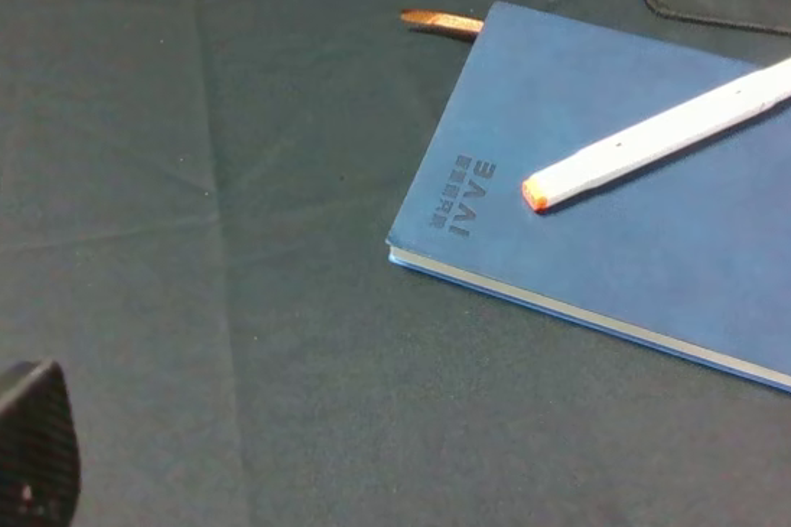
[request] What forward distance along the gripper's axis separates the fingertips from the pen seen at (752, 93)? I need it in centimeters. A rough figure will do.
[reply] 27 cm.
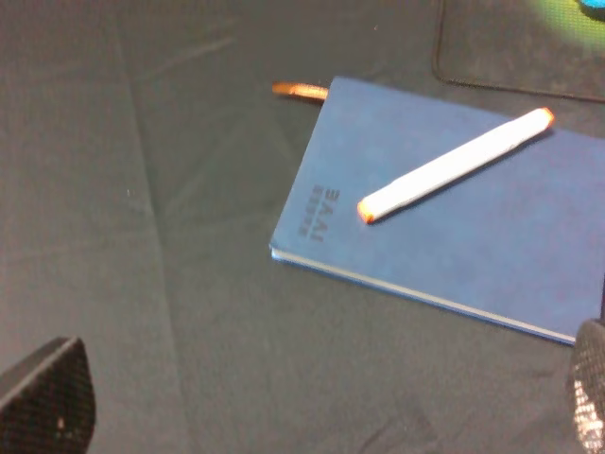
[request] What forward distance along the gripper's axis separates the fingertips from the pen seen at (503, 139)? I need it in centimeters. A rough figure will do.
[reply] 28 cm.
